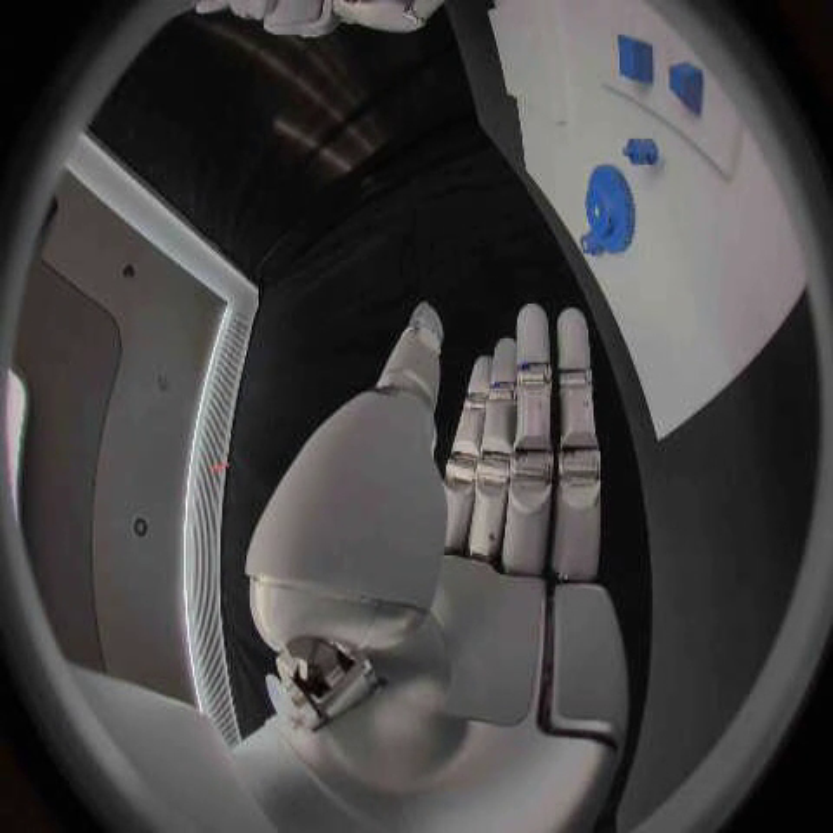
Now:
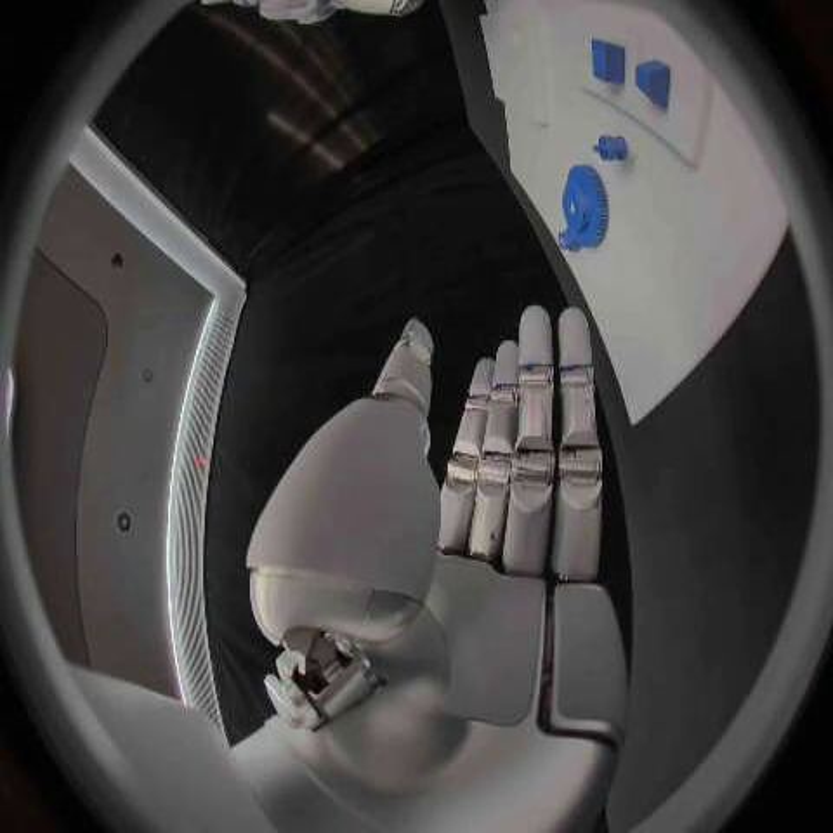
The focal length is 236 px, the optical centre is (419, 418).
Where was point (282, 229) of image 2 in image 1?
[292, 235]
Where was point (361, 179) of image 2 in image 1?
[371, 181]
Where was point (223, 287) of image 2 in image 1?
[235, 293]
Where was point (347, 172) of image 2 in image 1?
[356, 175]
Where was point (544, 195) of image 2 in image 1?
[562, 195]
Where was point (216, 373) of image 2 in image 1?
[231, 379]
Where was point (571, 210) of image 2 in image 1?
[595, 213]
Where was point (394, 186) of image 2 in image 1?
[404, 187]
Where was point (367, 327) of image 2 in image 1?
[380, 330]
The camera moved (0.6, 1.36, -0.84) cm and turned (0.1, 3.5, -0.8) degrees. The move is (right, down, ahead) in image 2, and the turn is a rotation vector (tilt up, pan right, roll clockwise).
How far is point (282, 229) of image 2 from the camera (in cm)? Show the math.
Match in image 1: (292, 235)
Lens distortion: too large to triangulate
Depth ≈ 136.2 cm
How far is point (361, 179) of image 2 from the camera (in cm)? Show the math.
Match in image 1: (371, 181)
Lens distortion: too large to triangulate
Depth ≈ 118.0 cm
